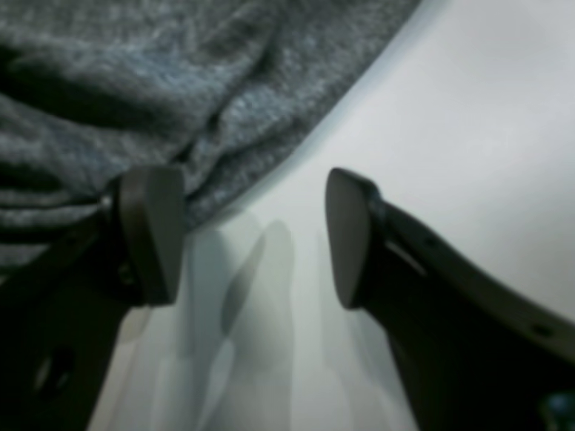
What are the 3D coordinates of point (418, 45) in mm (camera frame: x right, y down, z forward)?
(59, -77, 157)

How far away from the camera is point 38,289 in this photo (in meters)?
0.057

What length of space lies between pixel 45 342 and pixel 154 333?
60 millimetres

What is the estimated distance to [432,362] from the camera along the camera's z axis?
7.2 centimetres

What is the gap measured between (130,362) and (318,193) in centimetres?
9.3

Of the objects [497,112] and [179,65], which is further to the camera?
[497,112]

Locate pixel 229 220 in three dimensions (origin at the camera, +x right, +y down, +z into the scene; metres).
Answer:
(-0.023, 0.002, 0.127)

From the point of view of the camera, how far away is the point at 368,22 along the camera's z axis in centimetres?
14.6

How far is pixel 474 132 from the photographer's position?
159mm

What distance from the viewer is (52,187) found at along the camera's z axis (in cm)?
10.2

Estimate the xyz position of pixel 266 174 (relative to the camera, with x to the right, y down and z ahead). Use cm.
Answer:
(-0.9, -1.6, 13.3)

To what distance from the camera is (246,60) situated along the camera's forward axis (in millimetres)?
129

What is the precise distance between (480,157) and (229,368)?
0.459 ft

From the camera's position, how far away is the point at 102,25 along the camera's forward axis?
119 millimetres

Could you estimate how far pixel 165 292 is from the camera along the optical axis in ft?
0.273

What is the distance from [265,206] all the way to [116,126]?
0.061m

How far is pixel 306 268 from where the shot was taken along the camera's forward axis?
13.0 centimetres

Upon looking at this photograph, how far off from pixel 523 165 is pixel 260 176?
123mm

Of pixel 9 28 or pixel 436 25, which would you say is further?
pixel 436 25

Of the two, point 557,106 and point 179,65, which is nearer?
point 179,65

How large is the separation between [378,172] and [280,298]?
6.7 centimetres
